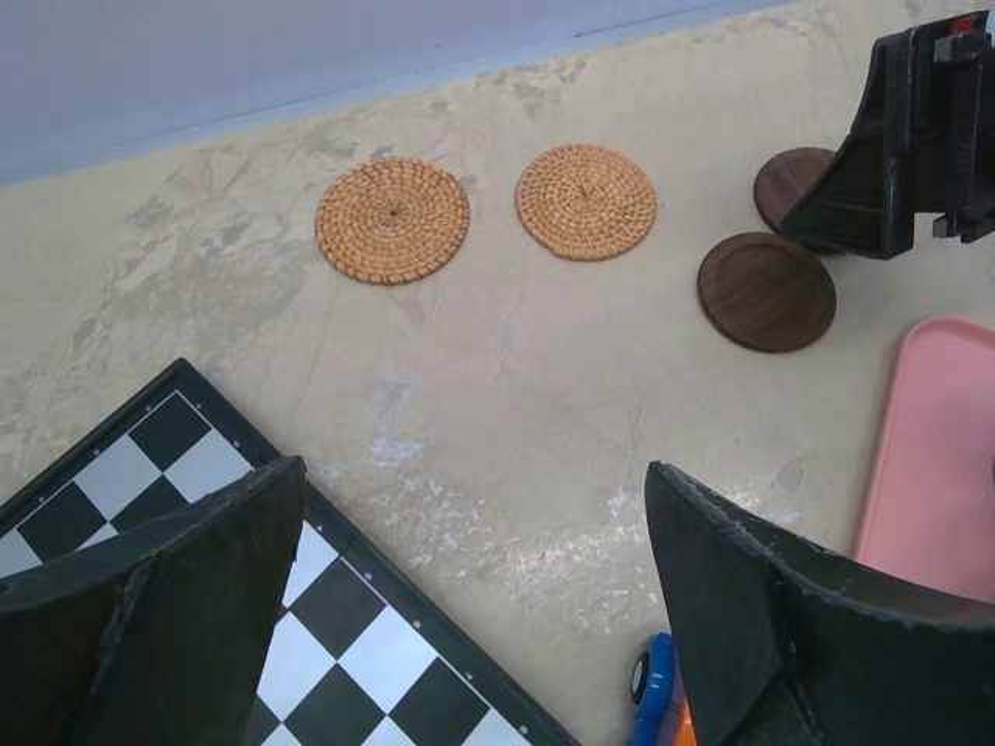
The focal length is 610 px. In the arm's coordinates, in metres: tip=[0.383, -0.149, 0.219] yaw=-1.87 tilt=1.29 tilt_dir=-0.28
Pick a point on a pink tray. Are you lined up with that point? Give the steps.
Pink tray: at (927, 529)
Where the gripper would land if it went straight down: (501, 582)
Gap right in the picture ≈ 0.240 m
Gap up in the picture ≈ 0.027 m
Picture right, in the arm's axes = (cos(yaw), sin(yaw)) = (cos(-1.87), sin(-1.87)) = (-0.295, -0.956)
Picture up, in the arm's axes = (-sin(yaw), cos(yaw)) = (0.956, -0.295)
Move = gap right × picture right + gap up × picture up = 0.240 × (-0.295, -0.956) + 0.027 × (0.956, -0.295) = (-0.045, -0.237) m
Goal = tip + move = (0.383, -0.149) + (-0.045, -0.237) = (0.338, -0.386) m
Distance to move = √((-0.045)² + (-0.237)²) = 0.241 m
Lined up (within 0.02 m)? 0.241 ≥ 0.02, so no
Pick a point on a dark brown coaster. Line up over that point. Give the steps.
Dark brown coaster: at (765, 291)
Where the gripper would land if it went straight down: (501, 582)
Gap right in the picture ≈ 0.173 m
Gap up in the picture ≈ 0.180 m
Picture right, in the arm's axes = (cos(yaw), sin(yaw)) = (cos(-1.87), sin(-1.87)) = (-0.295, -0.956)
Picture up, in the arm's axes = (-sin(yaw), cos(yaw)) = (0.956, -0.295)
Move = gap right × picture right + gap up × picture up = 0.173 × (-0.295, -0.956) + 0.180 × (0.956, -0.295) = (0.121, -0.218) m
Goal = tip + move = (0.383, -0.149) + (0.121, -0.218) = (0.504, -0.367) m
Distance to move = √(0.121² + (-0.218)²) = 0.249 m
Lined up already (within 0.02 m)? 0.249 ≥ 0.02, so no
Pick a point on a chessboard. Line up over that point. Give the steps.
Chessboard: at (367, 667)
Where the gripper would land if it went straight down: (501, 582)
Gap right in the picture ≈ -0.064 m
Gap up in the picture ≈ -0.043 m
Picture right, in the arm's axes = (cos(yaw), sin(yaw)) = (cos(-1.87), sin(-1.87)) = (-0.295, -0.956)
Picture up, in the arm's axes = (-sin(yaw), cos(yaw)) = (0.956, -0.295)
Move = gap right × picture right + gap up × picture up = -0.064 × (-0.295, -0.956) + (-0.043) × (0.956, -0.295) = (-0.022, 0.074) m
Goal = tip + move = (0.383, -0.149) + (-0.022, 0.074) = (0.361, -0.075) m
Distance to move = √((-0.022)² + 0.074²) = 0.077 m
Lined up already (within 0.02 m)? 0.077 ≥ 0.02, so no
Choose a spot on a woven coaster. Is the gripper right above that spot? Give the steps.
Woven coaster: at (392, 221)
Where the gripper would land if it went straight down: (501, 582)
Gap right in the picture ≈ -0.077 m
Gap up in the picture ≈ 0.238 m
Picture right, in the arm's axes = (cos(yaw), sin(yaw)) = (cos(-1.87), sin(-1.87)) = (-0.295, -0.956)
Picture up, in the arm's axes = (-sin(yaw), cos(yaw)) = (0.956, -0.295)
Move = gap right × picture right + gap up × picture up = -0.077 × (-0.295, -0.956) + 0.238 × (0.956, -0.295) = (0.250, 0.003) m
Goal = tip + move = (0.383, -0.149) + (0.250, 0.003) = (0.633, -0.146) m
Distance to move = √(0.250² + 0.003²) = 0.250 m
Lined up (within 0.02 m)? 0.250 ≥ 0.02, so no
